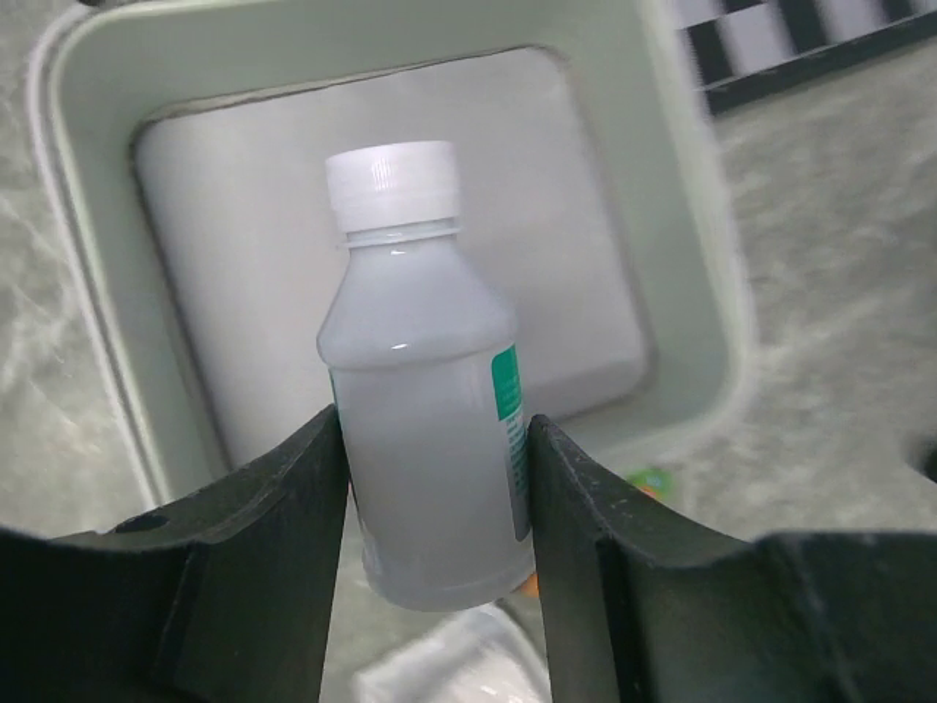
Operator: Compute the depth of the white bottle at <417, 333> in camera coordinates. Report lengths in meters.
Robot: 0.115 meters.
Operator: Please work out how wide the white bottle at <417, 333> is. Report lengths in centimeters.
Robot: 4.0 centimeters.
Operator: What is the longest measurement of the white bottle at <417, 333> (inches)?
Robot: 4.0 inches.
